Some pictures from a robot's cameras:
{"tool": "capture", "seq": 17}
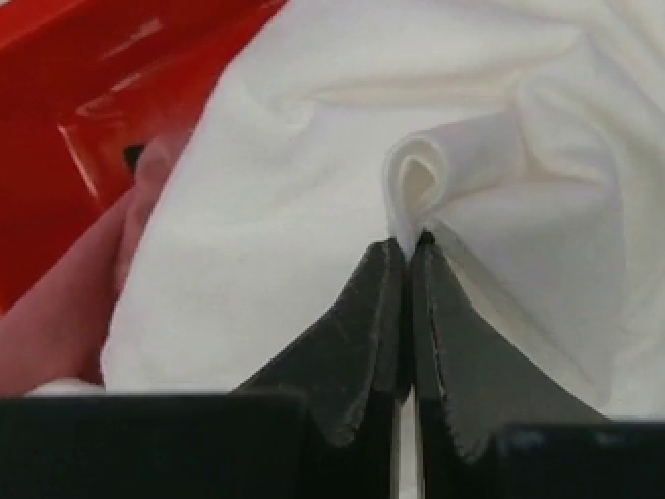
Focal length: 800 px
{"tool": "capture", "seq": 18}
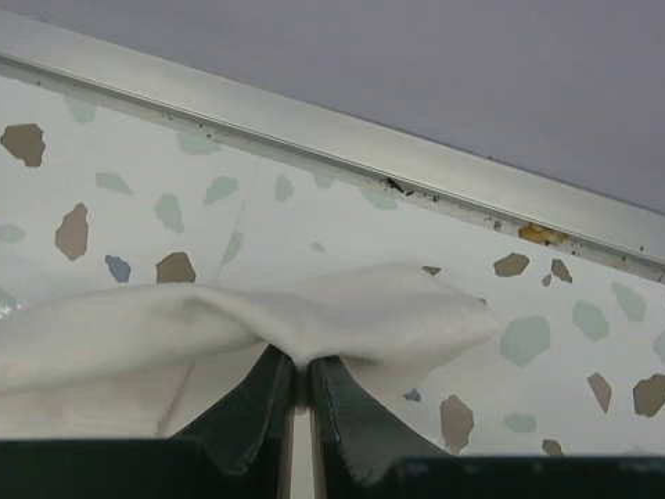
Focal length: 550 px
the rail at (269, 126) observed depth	8.4 inches
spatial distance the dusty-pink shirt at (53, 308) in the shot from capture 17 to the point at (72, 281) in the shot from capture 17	0.4 inches
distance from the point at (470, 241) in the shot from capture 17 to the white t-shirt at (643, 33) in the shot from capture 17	2.9 inches
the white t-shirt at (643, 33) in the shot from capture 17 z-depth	6.9 inches
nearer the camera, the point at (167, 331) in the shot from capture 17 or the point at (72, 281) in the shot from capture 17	the point at (167, 331) in the shot from capture 17
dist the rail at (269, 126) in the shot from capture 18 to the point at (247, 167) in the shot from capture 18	0.7 inches
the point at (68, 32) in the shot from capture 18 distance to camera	8.4 inches
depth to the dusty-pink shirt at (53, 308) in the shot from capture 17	9.2 inches
